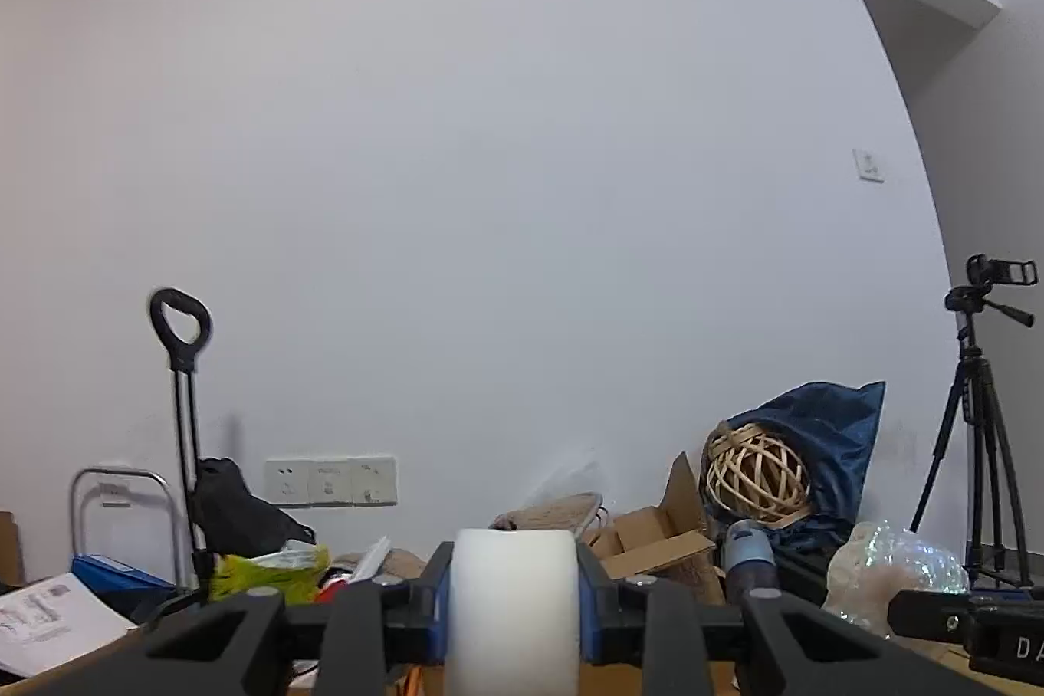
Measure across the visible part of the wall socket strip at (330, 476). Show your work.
Physical span ≈ 9.0 cm
Edge pixels: (330, 458), (331, 506)
Span in the image = sqrt((331 - 330)^2 + (506 - 458)^2) = 48 px
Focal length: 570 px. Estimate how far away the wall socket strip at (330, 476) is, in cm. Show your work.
Depth = focal length * physical span / span in the image = 570 * 9.0 / 48 = 106.9 cm
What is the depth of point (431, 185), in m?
1.070
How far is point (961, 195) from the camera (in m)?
1.847
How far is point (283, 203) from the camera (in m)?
1.046
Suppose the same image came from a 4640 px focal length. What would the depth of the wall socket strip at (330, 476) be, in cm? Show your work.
Depth = focal length * physical span / span in the image = 4640 * 9.0 / 48 = 870.0 cm
